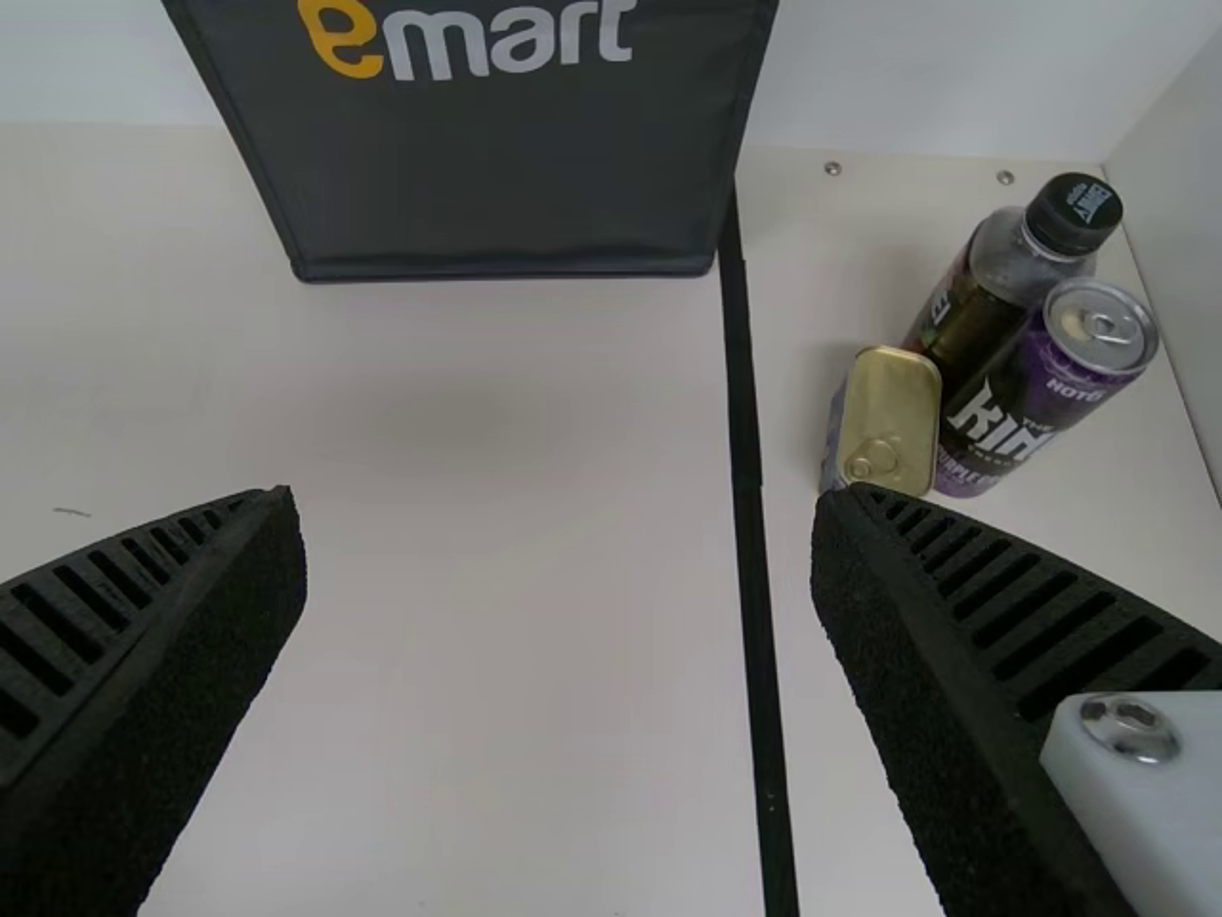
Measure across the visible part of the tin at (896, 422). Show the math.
True size ≈ 6.3 cm
Edges: (830, 417), (939, 426)
Size in pixels = √((939 − 830)² + (426 − 417)²) = 109 px
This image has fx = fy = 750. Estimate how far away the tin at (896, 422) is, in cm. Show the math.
Depth = focal length × true size ÷ size in pixels = 750 × 6.3 ÷ 109 = 43.3 cm
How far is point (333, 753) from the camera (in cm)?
39.6
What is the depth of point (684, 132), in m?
0.415
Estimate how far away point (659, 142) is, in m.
0.420
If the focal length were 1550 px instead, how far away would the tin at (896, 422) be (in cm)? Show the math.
Depth = focal length × true size ÷ size in pixels = 1550 × 6.3 ÷ 109 = 89.6 cm
